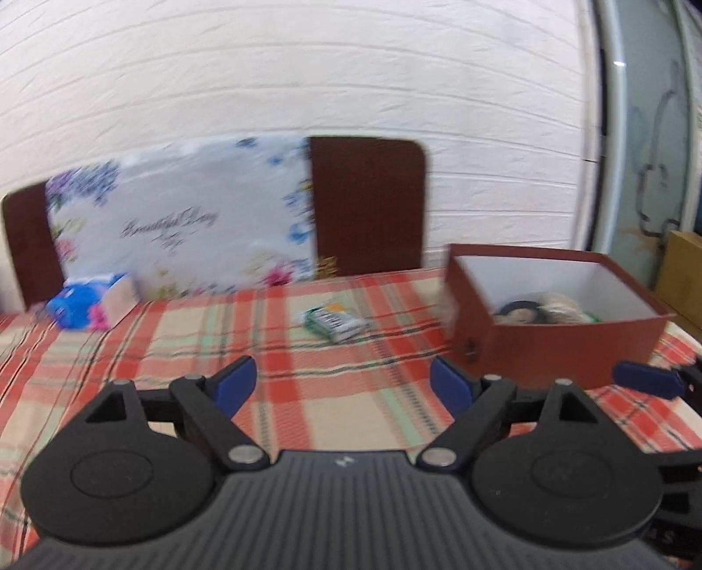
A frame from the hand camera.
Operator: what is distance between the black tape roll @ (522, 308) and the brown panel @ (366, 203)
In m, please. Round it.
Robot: around 0.30 m
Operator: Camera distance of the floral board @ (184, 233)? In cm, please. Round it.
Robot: around 49 cm
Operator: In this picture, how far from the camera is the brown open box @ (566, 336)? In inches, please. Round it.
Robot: around 10 in
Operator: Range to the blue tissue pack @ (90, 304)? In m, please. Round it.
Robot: around 0.39 m
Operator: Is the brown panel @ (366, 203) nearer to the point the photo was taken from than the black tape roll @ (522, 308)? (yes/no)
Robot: no
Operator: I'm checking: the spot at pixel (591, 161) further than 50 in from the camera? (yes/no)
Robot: no
